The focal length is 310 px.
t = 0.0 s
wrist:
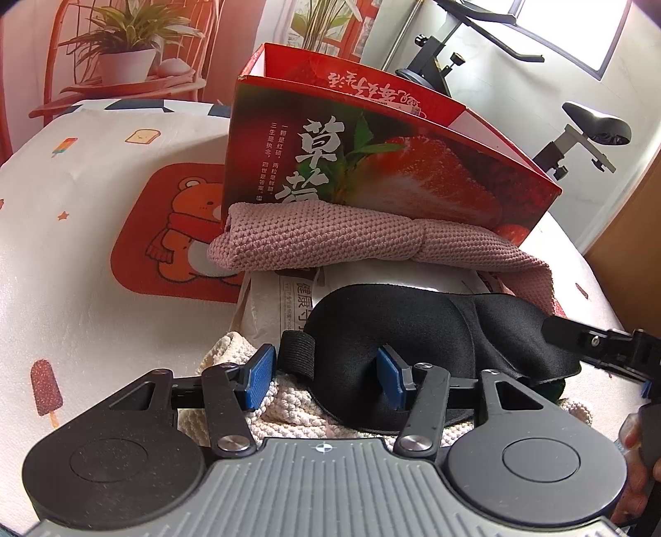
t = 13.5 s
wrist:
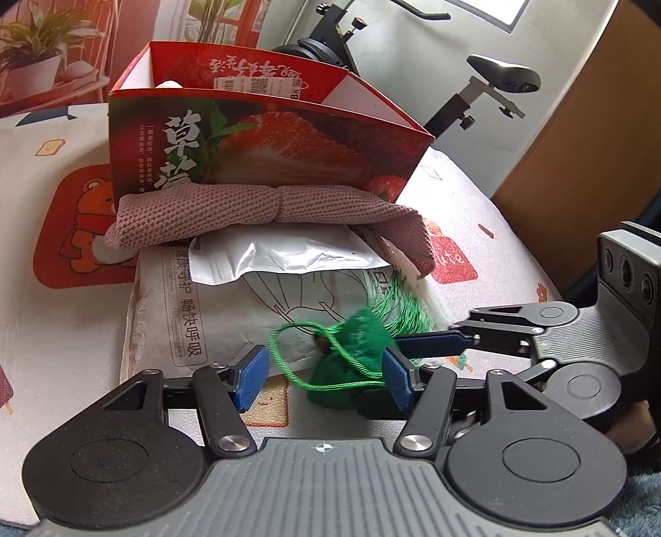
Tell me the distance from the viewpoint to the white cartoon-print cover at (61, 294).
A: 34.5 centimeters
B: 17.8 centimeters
B
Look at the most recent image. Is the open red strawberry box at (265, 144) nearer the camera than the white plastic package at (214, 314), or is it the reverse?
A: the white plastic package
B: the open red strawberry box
A
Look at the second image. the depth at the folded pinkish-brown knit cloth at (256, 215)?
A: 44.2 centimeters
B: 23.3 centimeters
B
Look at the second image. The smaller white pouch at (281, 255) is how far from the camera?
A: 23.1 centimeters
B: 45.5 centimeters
A
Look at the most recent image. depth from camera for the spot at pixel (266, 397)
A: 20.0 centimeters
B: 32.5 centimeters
A
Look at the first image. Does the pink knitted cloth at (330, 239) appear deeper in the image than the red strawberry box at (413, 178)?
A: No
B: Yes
A
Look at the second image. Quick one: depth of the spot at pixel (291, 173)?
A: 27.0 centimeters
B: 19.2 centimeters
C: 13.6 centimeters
A
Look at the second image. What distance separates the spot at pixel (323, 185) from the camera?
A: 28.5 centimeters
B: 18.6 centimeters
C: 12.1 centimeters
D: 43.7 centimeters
A
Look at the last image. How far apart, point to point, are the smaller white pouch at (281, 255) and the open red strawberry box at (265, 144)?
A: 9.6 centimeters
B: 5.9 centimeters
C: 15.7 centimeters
A
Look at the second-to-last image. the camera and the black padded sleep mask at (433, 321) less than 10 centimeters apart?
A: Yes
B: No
B
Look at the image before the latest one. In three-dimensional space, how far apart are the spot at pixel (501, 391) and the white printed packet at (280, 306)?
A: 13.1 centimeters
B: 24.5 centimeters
A
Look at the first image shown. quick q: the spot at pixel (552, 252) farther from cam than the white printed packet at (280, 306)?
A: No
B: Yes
B
